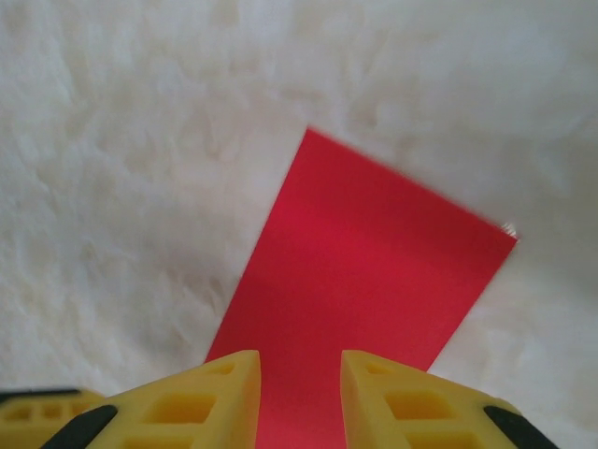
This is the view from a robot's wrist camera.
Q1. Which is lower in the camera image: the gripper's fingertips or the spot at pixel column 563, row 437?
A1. the spot at pixel column 563, row 437

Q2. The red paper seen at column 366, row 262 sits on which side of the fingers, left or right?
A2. right

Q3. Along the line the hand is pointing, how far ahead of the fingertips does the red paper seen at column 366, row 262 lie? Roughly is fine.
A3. 6 cm

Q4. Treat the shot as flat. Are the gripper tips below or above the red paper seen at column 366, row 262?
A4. below

